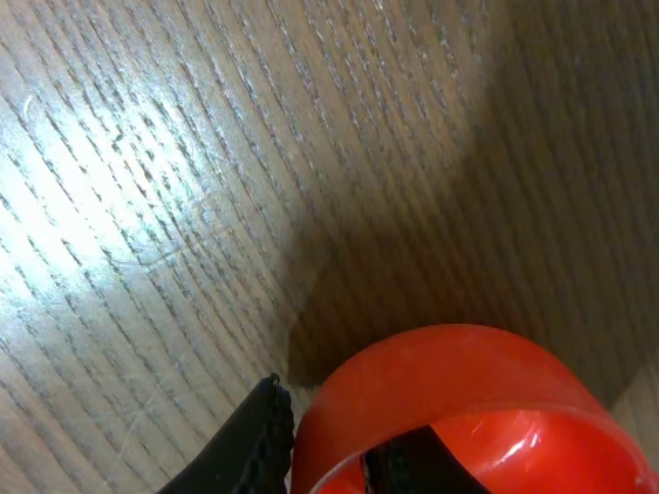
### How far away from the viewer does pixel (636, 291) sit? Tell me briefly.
I'd estimate 98 mm.

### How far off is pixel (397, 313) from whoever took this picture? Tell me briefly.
It's 98 mm away.

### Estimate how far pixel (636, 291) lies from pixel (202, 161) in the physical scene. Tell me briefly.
Close to 97 mm.

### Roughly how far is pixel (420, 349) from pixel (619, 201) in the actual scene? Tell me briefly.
Approximately 51 mm.

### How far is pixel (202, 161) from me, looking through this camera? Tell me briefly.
The camera is 85 mm from pixel (202, 161).

